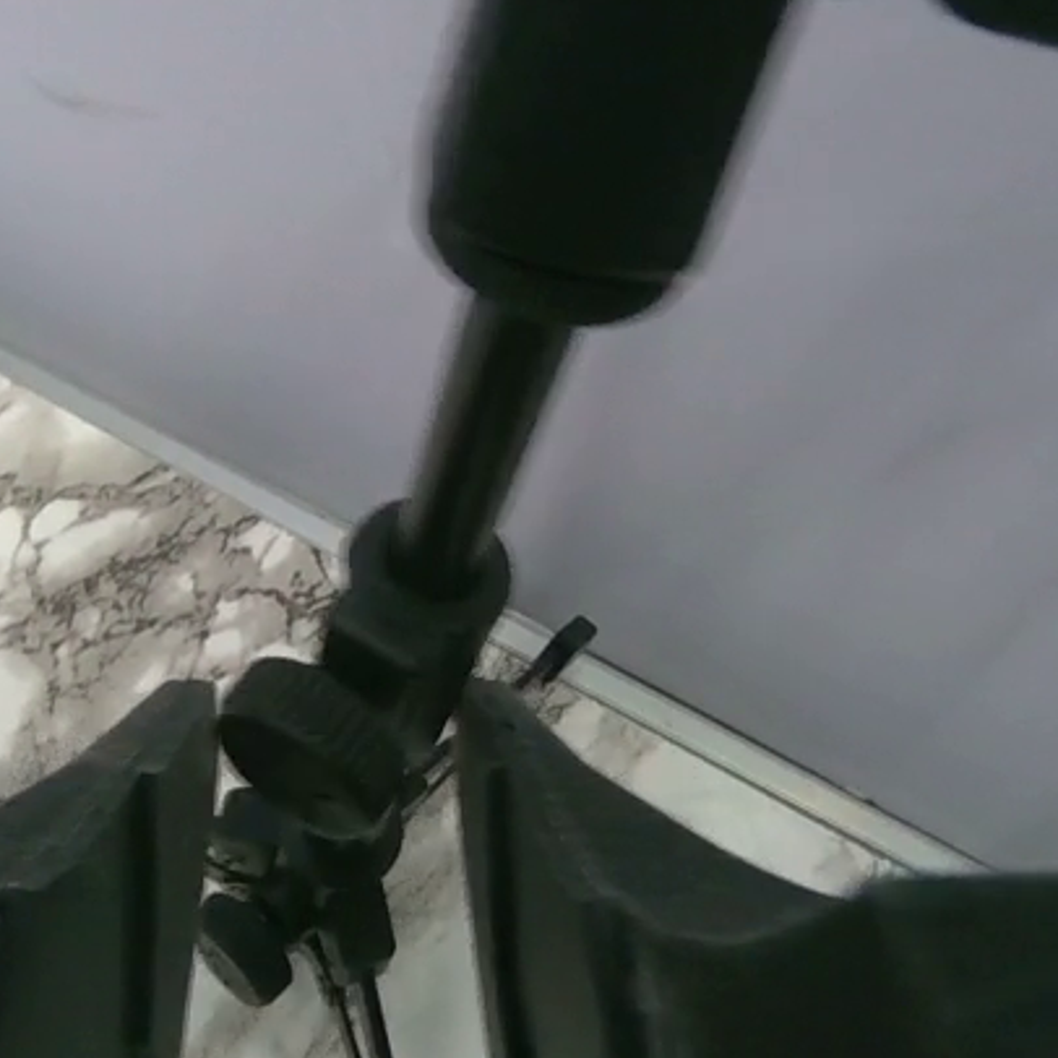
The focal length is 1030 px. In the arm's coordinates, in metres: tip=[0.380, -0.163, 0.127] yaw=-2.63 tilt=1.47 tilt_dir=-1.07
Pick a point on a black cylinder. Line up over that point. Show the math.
Black cylinder: pixel (611, 58)
Spot straight below the gripper: (333, 720)
Offset right in the image ≈ 0.022 m
Offset up in the image ≈ 0.036 m
Image right, in the arm's axes = (cos(yaw), sin(yaw)) = (cos(-2.63), sin(-2.63)) = (-0.872, -0.490)
Image up, in the arm's axes = (-sin(yaw), cos(yaw)) = (0.490, -0.872)
Move = offset right × image right + offset up × image up = 0.022 × (-0.872, -0.490) + 0.036 × (0.490, -0.872) = (-0.002, -0.042) m
Target = tip + move = (0.380, -0.163) + (-0.002, -0.042) = (0.378, -0.205) m
Distance to move = √((-0.002)² + (-0.042)²) = 0.042 m
Already lined up (within 0.02 m)? 0.042 ≥ 0.02, so no
